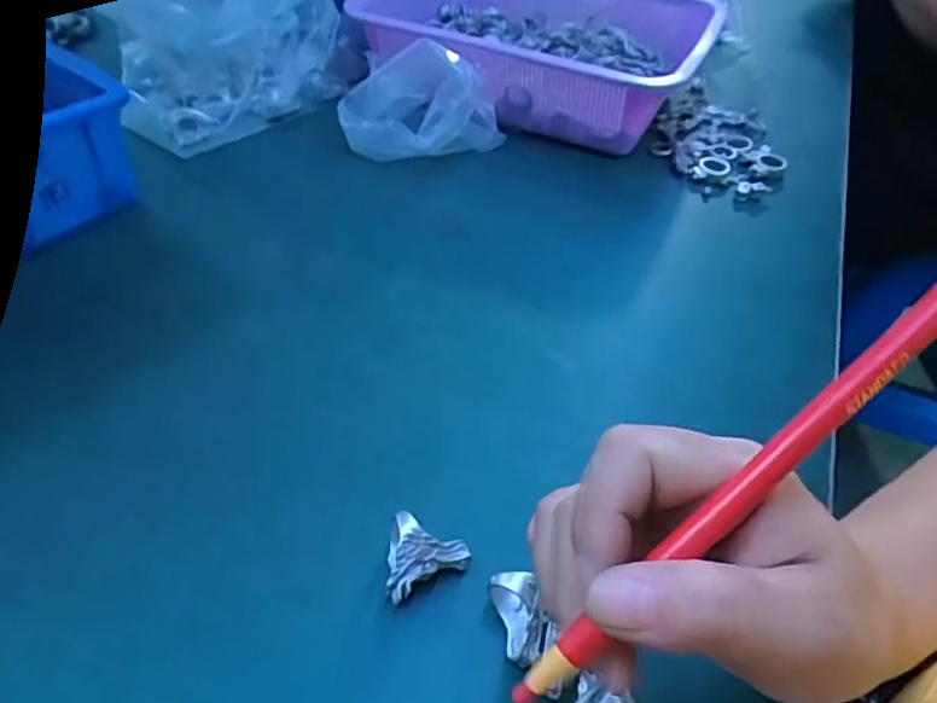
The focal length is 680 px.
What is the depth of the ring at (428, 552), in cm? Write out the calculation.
Endpoints: (397, 511), (397, 605)
Actual size ~ 4.2 cm
Size in the image = 605 - 511 = 94 px
Distance = focal length * actual size / size in the image = 680 * 4.2 / 94 = 30.4 cm
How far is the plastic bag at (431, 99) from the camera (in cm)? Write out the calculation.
Endpoints: (337, 105), (493, 106)
Actual size ~ 12.3 cm
Size in the image = sqrt((493 - 337)**2 + (106 - 105)**2) = 156 px
Distance = focal length * actual size / size in the image = 680 * 12.3 / 156 = 53.6 cm
